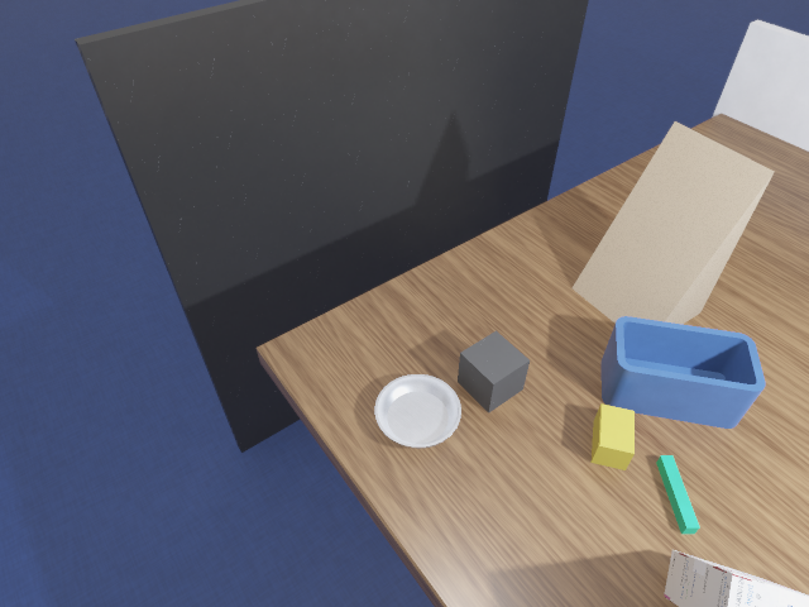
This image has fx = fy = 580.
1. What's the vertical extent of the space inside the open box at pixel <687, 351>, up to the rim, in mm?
53
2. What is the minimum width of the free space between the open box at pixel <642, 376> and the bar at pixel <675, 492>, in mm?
48
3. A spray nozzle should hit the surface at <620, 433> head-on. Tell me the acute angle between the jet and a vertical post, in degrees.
0
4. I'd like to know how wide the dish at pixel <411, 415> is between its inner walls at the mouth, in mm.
76
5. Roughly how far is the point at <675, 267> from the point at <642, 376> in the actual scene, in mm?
136
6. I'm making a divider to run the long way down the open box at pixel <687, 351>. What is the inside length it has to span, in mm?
112
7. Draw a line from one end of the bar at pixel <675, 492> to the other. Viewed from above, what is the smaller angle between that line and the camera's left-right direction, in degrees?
89
